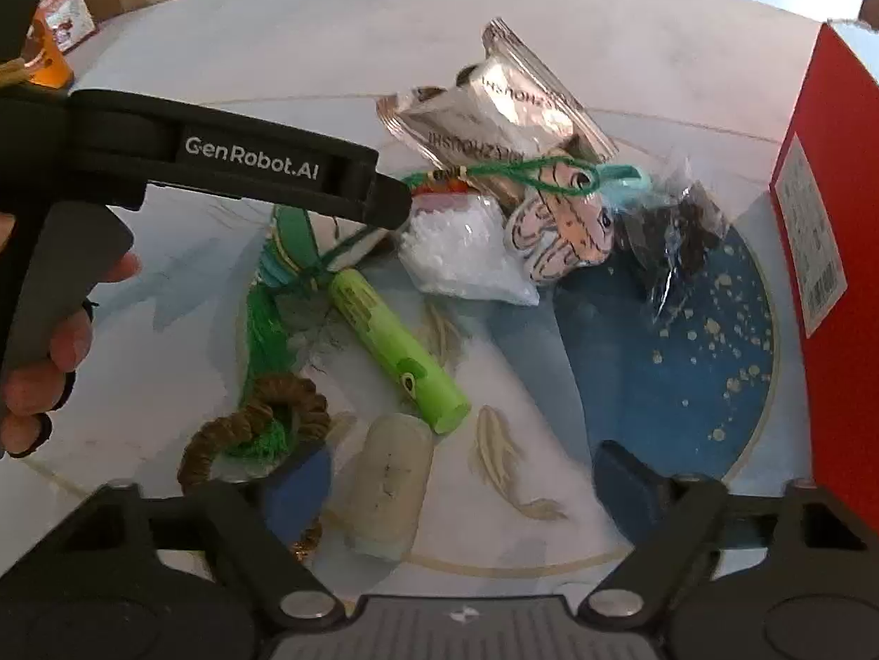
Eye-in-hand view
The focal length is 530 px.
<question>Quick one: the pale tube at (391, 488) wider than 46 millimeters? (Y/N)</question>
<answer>N</answer>
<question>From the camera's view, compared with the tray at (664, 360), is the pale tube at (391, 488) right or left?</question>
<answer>Left</answer>
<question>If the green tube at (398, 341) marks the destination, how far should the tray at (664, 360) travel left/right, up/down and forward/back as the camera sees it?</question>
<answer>Left by 107 millimeters, up by 8 millimeters, back by 3 millimeters</answer>
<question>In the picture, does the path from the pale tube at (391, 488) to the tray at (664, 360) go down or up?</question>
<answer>Up</answer>
